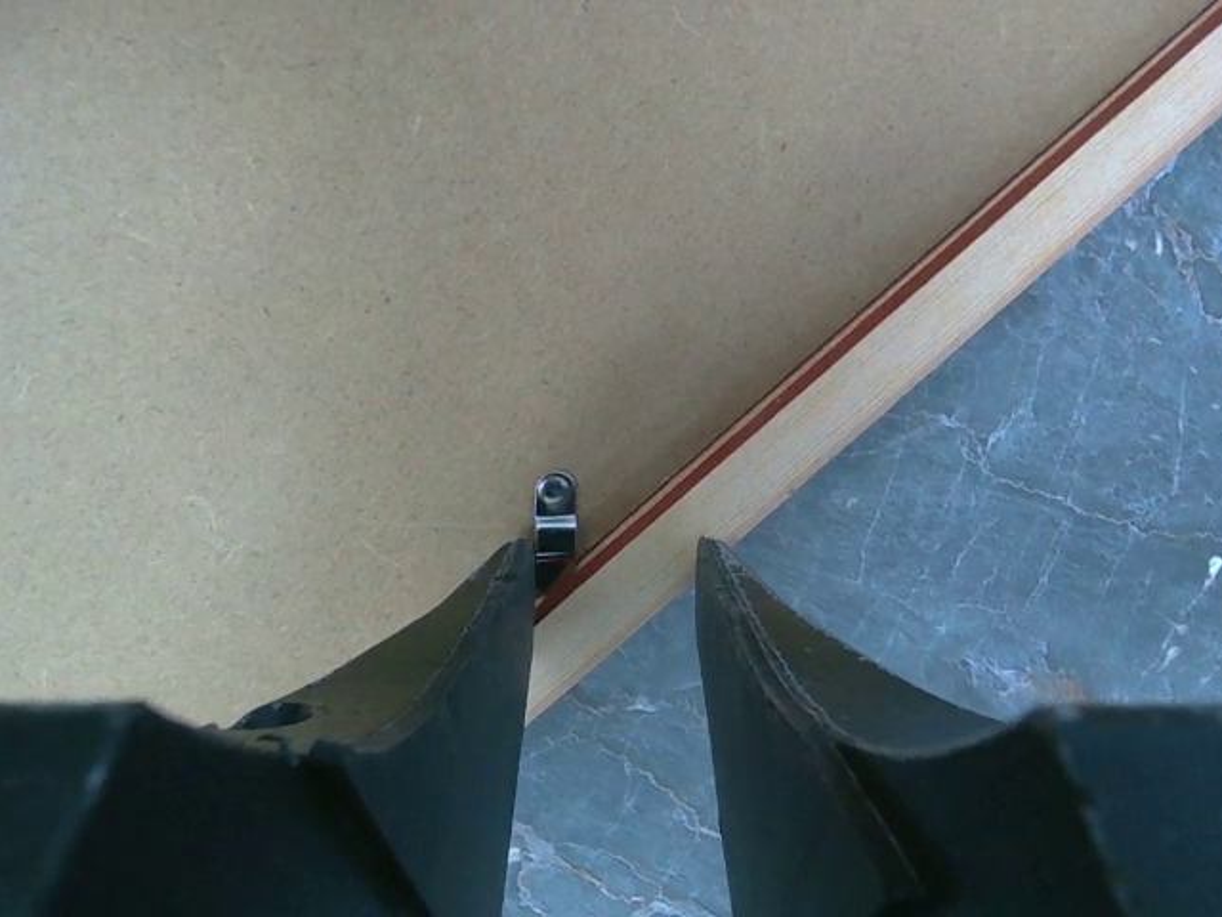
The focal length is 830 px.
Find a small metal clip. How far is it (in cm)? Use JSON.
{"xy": [554, 488], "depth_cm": 16.0}
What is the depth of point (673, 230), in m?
0.154
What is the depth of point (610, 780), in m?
0.183
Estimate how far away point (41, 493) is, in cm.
14.2
